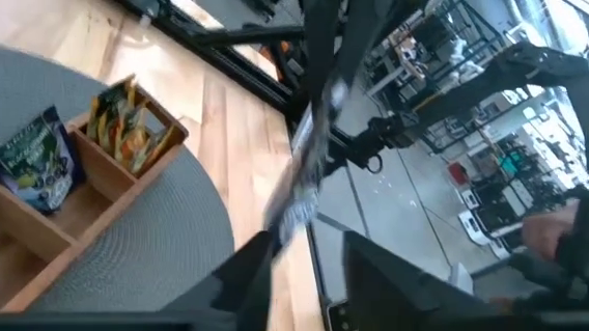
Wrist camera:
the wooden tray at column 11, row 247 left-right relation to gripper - left
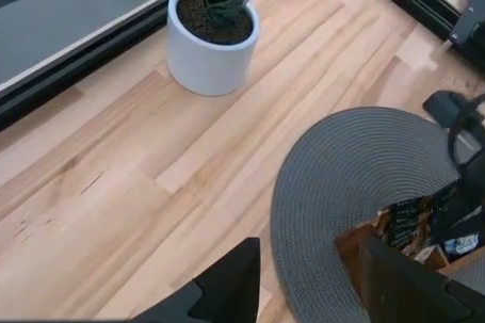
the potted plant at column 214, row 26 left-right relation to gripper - left
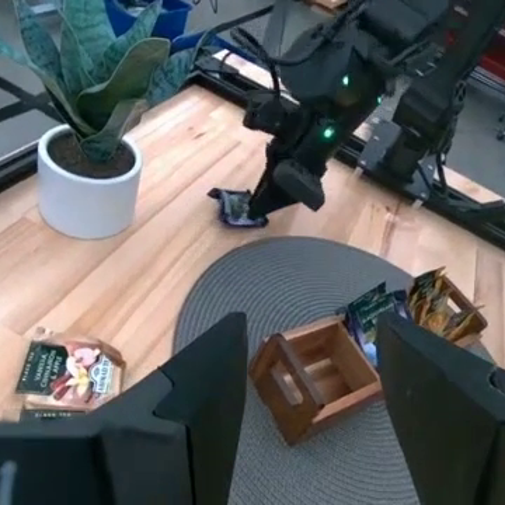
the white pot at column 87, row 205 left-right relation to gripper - left
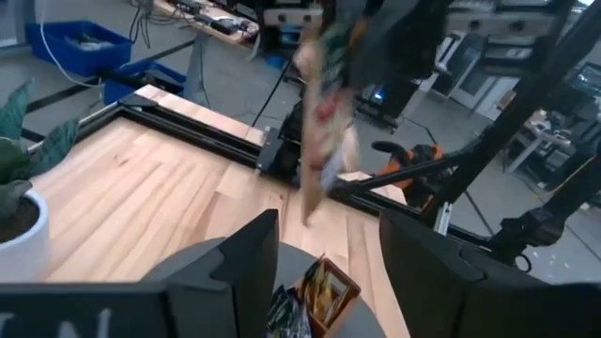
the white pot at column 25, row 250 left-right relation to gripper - left
